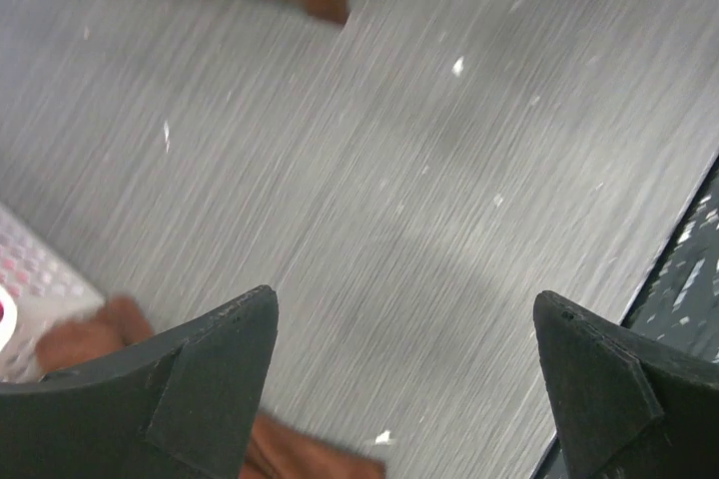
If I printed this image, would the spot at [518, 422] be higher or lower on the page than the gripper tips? lower
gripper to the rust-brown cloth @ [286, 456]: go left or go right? left
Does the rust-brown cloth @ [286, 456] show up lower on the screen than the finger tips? yes
